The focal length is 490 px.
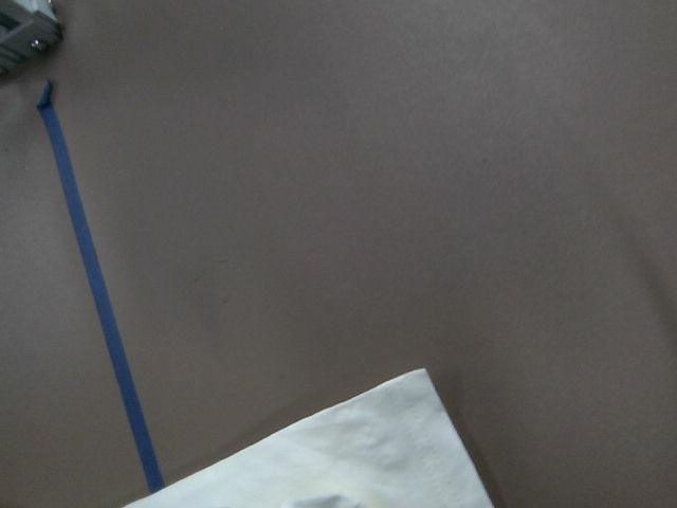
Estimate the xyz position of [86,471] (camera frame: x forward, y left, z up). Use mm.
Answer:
(280, 146, -126)

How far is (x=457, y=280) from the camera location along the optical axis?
9.30 inches

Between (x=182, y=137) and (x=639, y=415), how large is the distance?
0.27 meters

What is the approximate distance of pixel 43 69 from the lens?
1.007ft

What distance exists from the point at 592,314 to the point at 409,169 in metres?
0.11

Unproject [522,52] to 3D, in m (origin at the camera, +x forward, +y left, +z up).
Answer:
(0.236, -0.088, 0.096)

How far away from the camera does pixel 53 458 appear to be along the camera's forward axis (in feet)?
0.94

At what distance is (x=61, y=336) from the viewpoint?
0.29 m

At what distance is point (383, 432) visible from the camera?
234 mm

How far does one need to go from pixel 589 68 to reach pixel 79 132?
0.28 meters

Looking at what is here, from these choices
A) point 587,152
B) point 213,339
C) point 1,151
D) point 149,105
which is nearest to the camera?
point 587,152

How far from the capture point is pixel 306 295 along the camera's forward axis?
0.836ft

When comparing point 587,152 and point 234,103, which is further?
point 234,103

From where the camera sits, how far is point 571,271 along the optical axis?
0.22m

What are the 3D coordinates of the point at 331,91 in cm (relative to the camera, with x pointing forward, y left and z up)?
(25.9, 0.4, 8.5)

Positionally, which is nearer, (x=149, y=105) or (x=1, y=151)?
(x=149, y=105)

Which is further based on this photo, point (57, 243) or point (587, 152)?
point (57, 243)

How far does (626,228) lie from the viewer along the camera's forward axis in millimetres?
219

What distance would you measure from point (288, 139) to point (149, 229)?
0.10m

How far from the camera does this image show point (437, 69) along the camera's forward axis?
0.805 feet

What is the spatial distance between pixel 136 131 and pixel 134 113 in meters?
0.01

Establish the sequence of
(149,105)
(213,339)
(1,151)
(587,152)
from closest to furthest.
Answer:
1. (587,152)
2. (213,339)
3. (149,105)
4. (1,151)

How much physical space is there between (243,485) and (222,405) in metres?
0.04
